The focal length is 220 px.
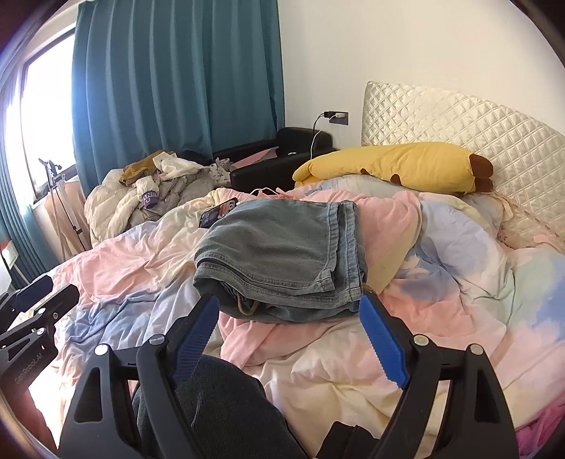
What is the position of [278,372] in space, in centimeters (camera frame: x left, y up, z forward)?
(1.4, -20.9, 29.1)

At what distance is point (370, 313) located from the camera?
94 mm

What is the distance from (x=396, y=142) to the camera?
2.786 feet

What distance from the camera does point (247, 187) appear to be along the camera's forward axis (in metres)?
1.10

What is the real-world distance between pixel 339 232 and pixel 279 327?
20.8 centimetres

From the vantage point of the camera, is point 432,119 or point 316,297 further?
point 432,119

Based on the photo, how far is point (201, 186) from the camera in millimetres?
1145

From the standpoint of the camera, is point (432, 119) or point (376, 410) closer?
point (376, 410)

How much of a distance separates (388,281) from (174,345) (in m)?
0.42

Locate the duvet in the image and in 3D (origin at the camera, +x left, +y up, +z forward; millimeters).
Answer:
(441, 282), at (-333, -97, 377)

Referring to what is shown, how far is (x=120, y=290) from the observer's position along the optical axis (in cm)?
44.1

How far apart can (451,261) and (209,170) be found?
129.5 centimetres

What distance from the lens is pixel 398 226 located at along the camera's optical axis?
44.3cm

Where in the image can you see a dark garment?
[218, 406]

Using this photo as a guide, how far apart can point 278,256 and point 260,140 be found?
1655 mm

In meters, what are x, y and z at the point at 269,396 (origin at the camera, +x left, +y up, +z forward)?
(0.028, -0.238, 0.262)

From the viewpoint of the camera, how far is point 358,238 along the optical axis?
15.54 inches

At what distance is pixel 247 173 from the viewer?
108.7 cm

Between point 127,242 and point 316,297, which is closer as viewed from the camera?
point 316,297
